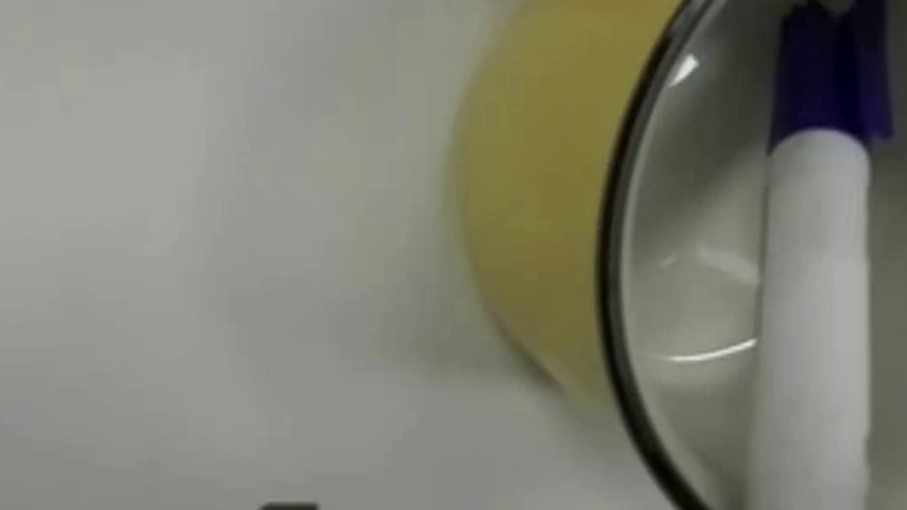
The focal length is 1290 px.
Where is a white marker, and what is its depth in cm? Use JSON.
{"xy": [809, 378], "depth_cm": 16.4}
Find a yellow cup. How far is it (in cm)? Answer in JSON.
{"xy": [540, 167], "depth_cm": 21.5}
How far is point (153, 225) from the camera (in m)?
0.222
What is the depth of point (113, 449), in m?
0.231
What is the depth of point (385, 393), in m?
0.241
